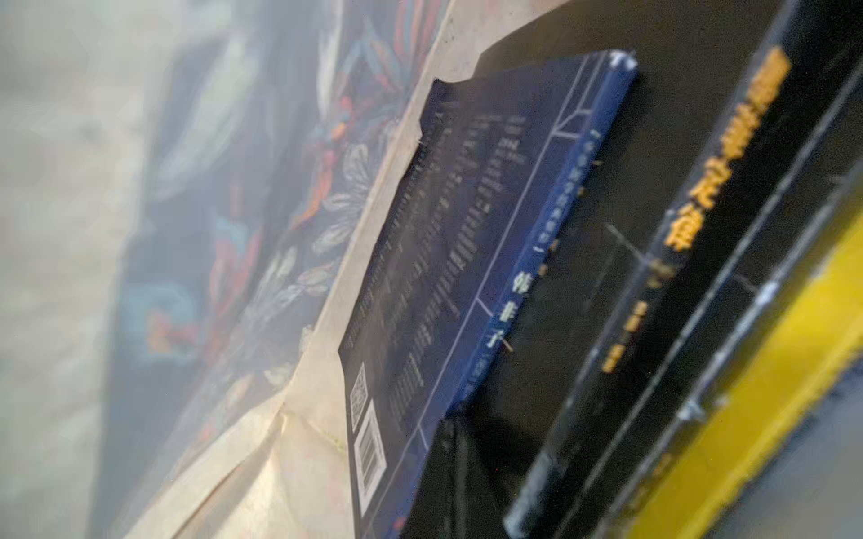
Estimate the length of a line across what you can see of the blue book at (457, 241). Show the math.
Real span: about 15.5 cm
Edge pixels: (350, 469), (541, 64)
Span in pixels = sqrt((541 - 350)^2 + (469 - 64)^2) = 448 px
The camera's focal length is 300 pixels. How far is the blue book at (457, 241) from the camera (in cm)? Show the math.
Distance from the camera = focal length * real span / span in pixels = 300 * 15.5 / 448 = 10.4 cm
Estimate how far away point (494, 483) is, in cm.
7.3
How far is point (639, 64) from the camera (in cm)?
7.5
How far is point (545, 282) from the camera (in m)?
0.082
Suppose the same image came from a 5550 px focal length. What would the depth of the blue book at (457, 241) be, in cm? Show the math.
Distance from the camera = focal length * real span / span in pixels = 5550 * 15.5 / 448 = 192.0 cm
